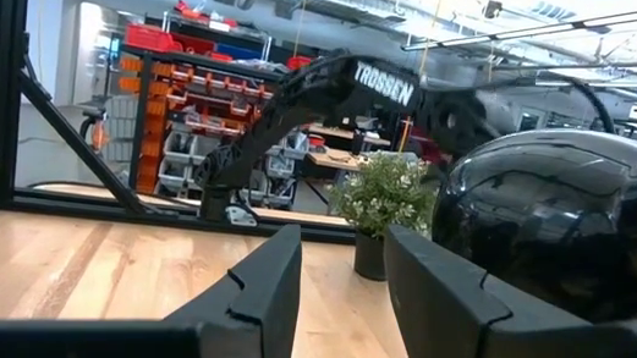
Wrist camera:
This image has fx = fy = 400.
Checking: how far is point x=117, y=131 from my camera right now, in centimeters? About 262.4 centimeters.
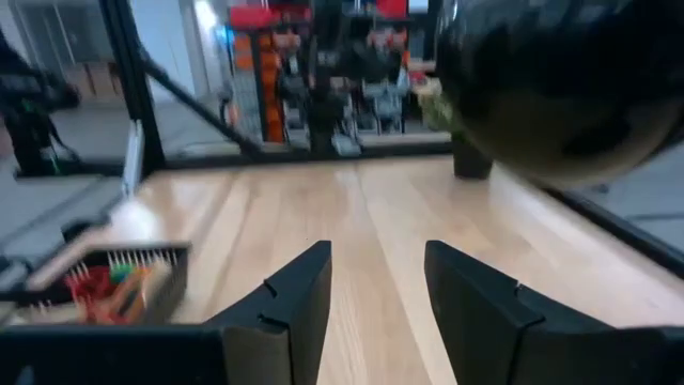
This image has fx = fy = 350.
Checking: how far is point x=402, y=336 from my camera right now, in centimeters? About 30.9 centimeters.
